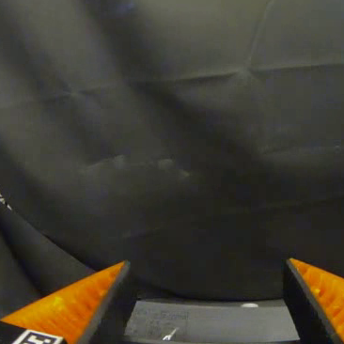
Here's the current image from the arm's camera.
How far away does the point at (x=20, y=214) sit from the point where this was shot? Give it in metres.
Roughly 0.695 metres.
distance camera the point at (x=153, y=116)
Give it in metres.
Roughly 0.583 metres.
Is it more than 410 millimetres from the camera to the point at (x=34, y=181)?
Yes.
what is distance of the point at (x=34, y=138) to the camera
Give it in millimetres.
Roughly 574 millimetres.
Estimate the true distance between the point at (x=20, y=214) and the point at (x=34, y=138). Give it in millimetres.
Roughly 253 millimetres.
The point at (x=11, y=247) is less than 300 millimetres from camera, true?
No.
